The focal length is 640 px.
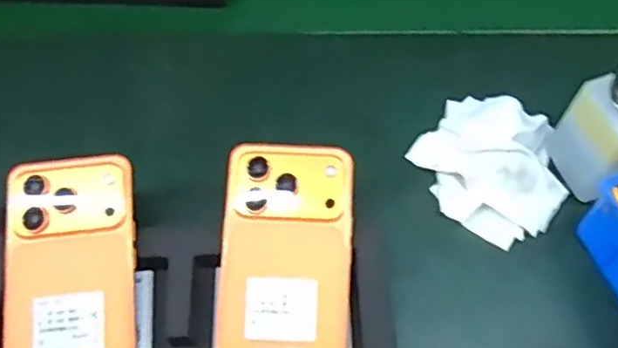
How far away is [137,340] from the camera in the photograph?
0.39 metres

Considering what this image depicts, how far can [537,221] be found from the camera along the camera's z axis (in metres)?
0.43

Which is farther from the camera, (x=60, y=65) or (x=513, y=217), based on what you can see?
(x=60, y=65)

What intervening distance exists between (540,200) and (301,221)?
16.7 cm

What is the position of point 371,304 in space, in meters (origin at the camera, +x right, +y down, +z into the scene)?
(0.038, 0.078, 0.386)

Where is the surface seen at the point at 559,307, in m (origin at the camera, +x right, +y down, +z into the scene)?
(0.162, 0.086, 0.417)

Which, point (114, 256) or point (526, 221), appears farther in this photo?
point (526, 221)

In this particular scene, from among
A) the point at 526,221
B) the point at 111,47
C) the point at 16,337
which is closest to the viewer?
the point at 16,337

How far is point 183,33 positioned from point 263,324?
25.3 cm

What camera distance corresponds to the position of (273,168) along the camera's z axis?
40.3 cm

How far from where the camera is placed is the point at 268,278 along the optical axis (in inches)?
15.14

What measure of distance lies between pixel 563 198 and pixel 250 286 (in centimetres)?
22.0

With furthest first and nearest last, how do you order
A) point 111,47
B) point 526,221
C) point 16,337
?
point 111,47, point 526,221, point 16,337

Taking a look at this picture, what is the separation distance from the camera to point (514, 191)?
1.431ft

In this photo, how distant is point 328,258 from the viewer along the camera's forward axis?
391 millimetres

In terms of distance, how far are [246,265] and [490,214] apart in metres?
0.17

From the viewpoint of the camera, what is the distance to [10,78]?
1.734ft

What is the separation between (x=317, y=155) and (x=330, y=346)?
0.12 metres

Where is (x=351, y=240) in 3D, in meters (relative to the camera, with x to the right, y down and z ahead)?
(0.026, 0.041, 0.396)

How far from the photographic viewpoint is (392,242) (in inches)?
16.07

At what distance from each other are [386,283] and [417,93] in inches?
6.32

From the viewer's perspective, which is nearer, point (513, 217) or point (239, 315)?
point (239, 315)

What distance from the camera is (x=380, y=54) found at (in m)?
0.50
